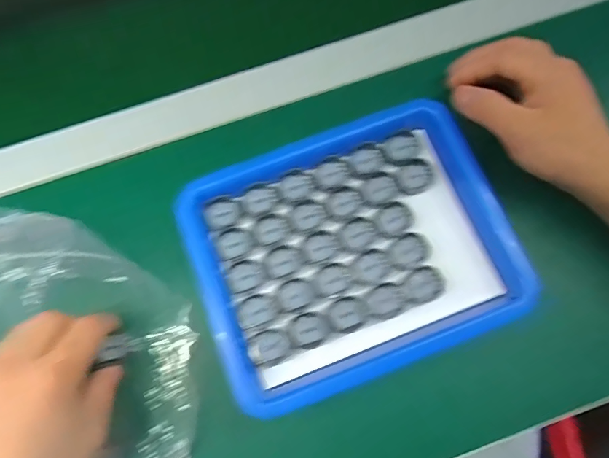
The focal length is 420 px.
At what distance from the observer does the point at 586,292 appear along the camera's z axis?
358 millimetres

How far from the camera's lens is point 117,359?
0.293m

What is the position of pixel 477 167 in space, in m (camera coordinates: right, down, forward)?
(0.126, -0.045, 0.304)

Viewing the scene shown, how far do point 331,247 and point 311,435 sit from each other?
0.767 ft

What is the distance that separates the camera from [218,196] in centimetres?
31.5

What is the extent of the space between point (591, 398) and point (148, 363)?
43.6 centimetres

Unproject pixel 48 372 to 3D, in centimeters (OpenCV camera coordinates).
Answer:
(-13.8, 7.7, 22.5)

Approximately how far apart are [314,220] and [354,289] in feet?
0.194

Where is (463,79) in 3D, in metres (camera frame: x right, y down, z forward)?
(0.116, -0.109, 0.304)

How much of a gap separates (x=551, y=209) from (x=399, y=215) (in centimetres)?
11.6

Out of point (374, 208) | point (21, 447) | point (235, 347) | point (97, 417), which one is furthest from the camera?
point (374, 208)

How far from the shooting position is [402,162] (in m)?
0.325

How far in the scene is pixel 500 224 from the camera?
29.7 centimetres

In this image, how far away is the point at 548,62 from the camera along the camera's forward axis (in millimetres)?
299

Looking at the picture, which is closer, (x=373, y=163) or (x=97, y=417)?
(x=97, y=417)

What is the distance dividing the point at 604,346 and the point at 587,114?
9.13 inches

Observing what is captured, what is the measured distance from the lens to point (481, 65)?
0.300 metres

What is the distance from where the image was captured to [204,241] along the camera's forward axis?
30.5cm

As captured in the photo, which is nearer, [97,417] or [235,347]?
[97,417]

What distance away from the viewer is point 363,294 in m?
0.303

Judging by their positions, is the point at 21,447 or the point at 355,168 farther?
the point at 355,168

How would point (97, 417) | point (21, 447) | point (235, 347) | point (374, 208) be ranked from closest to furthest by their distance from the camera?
point (21, 447)
point (97, 417)
point (235, 347)
point (374, 208)

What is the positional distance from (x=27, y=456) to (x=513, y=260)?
315 millimetres
